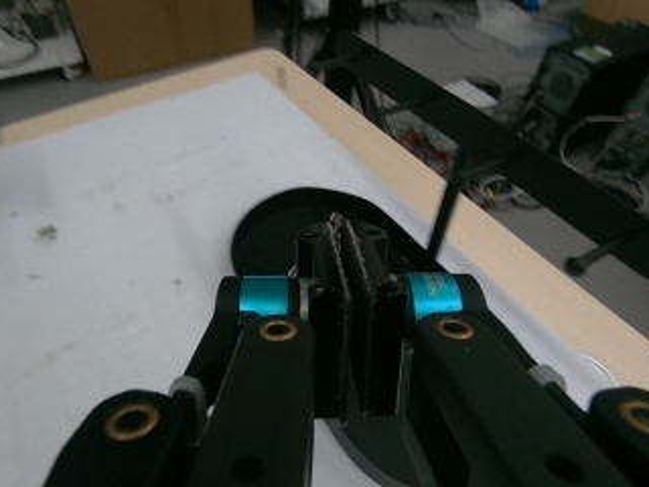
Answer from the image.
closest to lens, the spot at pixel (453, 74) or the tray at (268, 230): the tray at (268, 230)
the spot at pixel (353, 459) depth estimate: 11.9 inches
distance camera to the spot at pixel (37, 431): 12.0 inches
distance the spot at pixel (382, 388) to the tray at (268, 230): 14.2 inches
